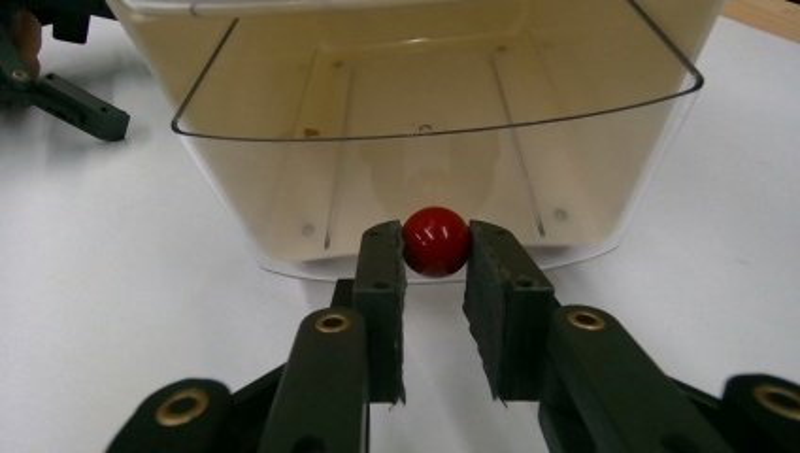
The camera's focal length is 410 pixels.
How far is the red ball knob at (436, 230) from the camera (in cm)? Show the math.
Actual size ≈ 1.7 cm
Endpoints: (436, 206), (436, 276)
Apparent size = 276 − 206 = 70 px
Distance = focal length × actual size ÷ apparent size = 410 × 1.7 ÷ 70 = 10.0 cm
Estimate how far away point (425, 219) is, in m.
0.098
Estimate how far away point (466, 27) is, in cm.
26.7
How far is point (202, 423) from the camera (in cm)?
5.2
